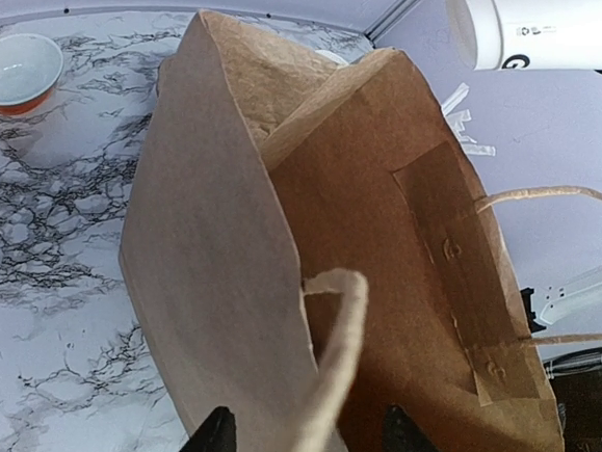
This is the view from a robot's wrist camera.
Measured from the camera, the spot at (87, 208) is 33.7 centimeters away.
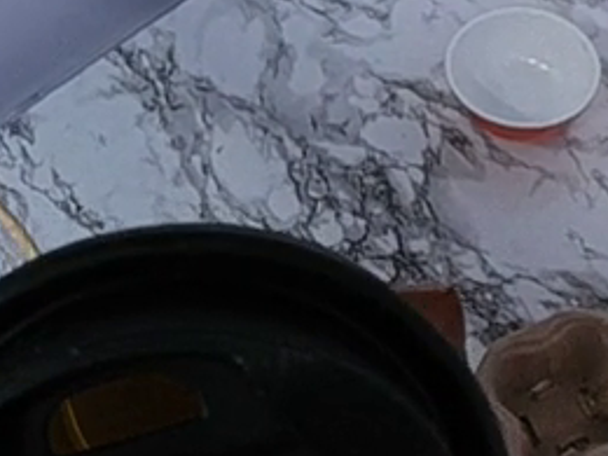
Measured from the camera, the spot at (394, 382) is 9.5 centimeters away.
